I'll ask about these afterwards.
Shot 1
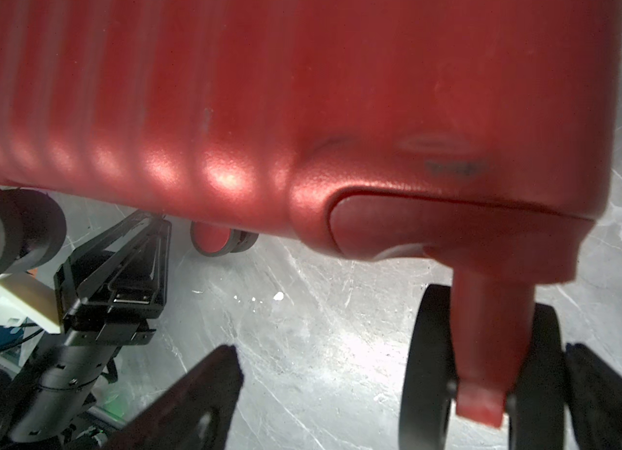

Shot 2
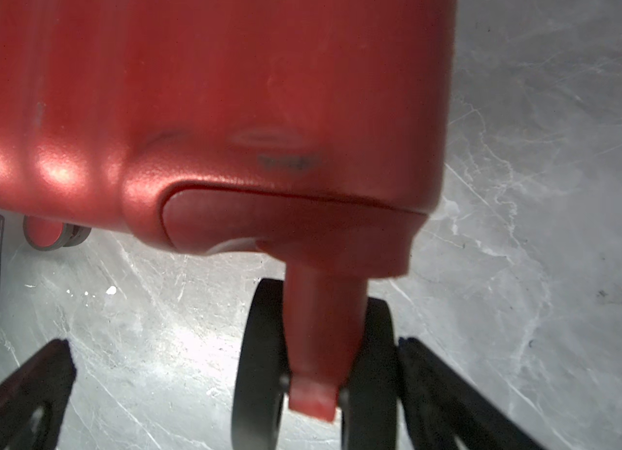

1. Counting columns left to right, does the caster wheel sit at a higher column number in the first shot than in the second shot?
Yes.
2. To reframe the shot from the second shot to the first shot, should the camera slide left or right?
Left.
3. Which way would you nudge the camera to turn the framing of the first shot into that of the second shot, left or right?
Right.
